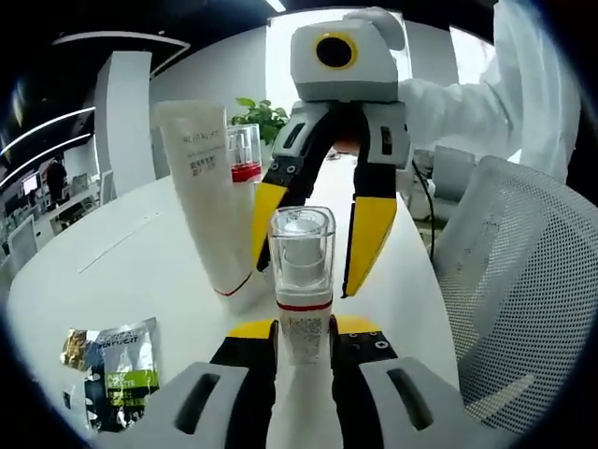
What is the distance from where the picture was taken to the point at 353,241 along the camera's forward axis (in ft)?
0.291

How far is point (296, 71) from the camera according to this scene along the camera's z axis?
11.3cm

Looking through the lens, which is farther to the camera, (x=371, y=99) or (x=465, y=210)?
(x=465, y=210)

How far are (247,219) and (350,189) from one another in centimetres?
41.9

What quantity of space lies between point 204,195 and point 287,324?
0.094 metres

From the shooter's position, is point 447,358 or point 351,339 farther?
point 447,358

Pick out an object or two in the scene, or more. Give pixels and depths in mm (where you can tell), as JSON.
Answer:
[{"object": "small bottle", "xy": [302, 271], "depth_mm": 79}, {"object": "potted plant", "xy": [257, 114], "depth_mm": 799}, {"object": "white tube", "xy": [210, 206], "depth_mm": 124}, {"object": "mesh office chair", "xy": [523, 281]}, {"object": "white table", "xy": [140, 253], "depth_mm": 260}]

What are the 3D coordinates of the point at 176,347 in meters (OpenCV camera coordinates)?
(-0.117, 0.113, 0.127)

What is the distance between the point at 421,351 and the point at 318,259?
0.476ft

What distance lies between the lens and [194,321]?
159 millimetres

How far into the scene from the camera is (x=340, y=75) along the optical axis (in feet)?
0.340

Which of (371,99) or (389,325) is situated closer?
(371,99)

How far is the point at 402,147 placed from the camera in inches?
3.85

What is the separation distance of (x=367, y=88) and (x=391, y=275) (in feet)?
0.659

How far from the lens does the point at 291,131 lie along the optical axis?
13.0cm

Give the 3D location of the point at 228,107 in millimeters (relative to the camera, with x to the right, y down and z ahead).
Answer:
(-998, -1566, 2175)

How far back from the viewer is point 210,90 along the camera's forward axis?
2.092 meters

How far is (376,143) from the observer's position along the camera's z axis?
4.08 inches
